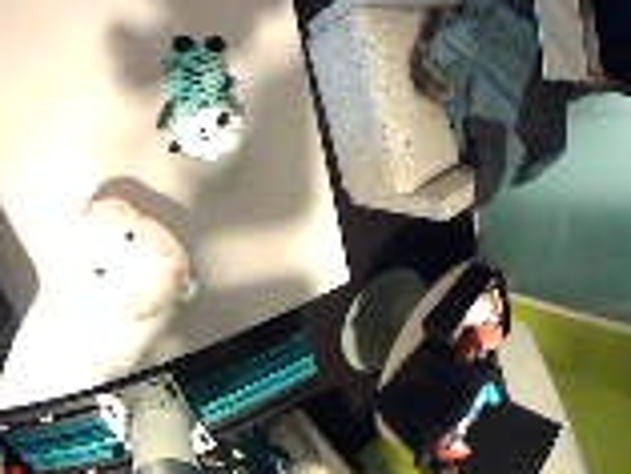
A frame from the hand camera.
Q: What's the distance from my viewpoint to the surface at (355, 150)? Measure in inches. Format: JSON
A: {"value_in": 43.3}
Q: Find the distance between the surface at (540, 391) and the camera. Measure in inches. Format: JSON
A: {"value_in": 50.8}
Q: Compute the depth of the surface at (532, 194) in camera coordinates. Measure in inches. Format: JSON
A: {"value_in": 61.3}
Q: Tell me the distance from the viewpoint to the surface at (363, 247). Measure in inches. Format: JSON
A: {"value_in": 59.7}
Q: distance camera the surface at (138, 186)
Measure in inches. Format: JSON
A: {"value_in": 13.0}
